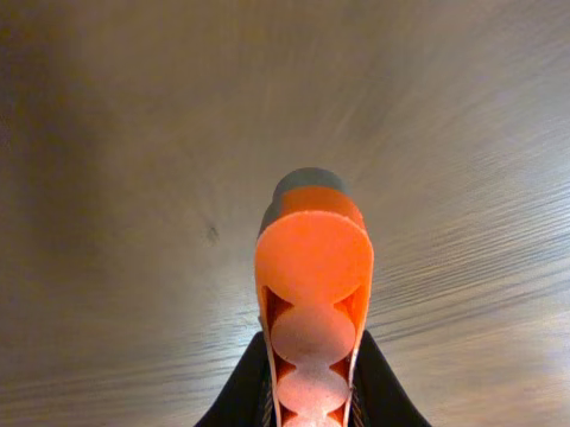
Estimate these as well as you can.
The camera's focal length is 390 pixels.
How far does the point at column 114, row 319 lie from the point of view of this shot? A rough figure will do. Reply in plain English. The z-distance from the camera to the point at column 114, row 319 is 21 centimeters.
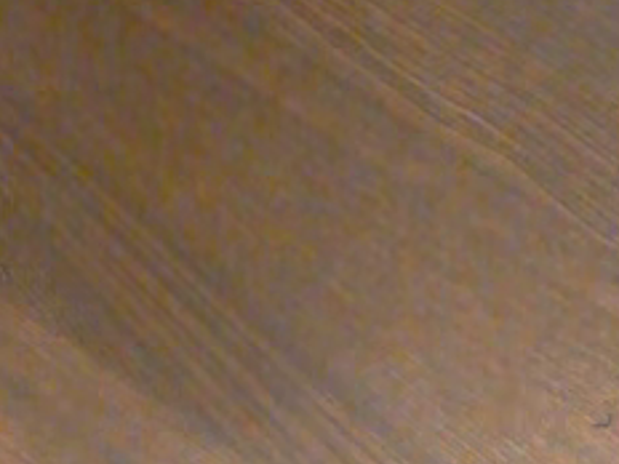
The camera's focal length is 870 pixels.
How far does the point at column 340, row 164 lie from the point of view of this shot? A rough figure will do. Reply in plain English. The z-distance from the camera to the point at column 340, row 164 is 41 centimeters.
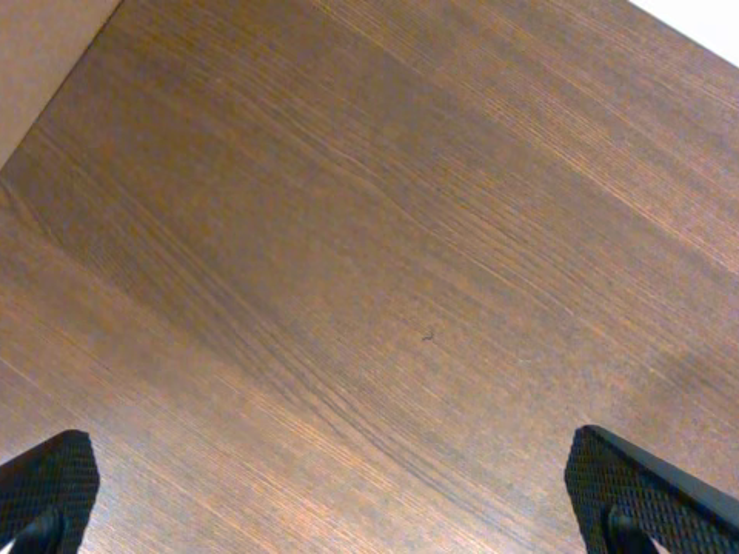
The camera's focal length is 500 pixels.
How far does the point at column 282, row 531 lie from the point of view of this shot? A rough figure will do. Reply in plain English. The z-distance from the camera to the point at column 282, row 531 is 37 centimeters.
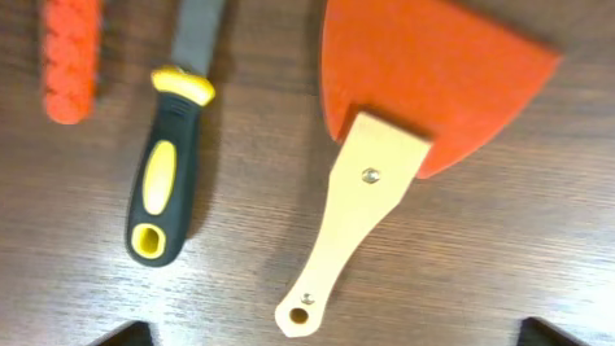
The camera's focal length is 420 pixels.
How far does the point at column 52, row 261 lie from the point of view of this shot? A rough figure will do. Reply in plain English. The z-distance from the camera to the point at column 52, row 261 is 26 centimeters.
